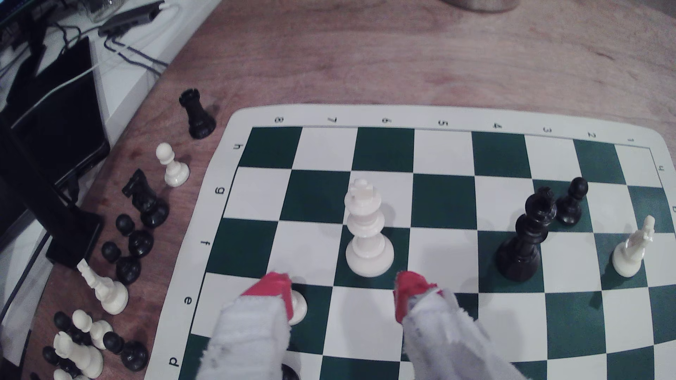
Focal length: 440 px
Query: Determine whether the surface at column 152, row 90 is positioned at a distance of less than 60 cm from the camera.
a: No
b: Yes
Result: b
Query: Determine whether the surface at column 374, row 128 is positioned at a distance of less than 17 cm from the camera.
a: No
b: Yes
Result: a
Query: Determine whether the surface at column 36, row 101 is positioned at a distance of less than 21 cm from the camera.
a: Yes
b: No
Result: b
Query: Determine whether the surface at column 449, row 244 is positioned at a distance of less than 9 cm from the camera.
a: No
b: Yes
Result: a
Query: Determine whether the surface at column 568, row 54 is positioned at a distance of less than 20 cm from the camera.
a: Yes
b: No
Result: b
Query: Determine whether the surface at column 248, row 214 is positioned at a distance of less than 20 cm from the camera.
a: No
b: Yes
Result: a
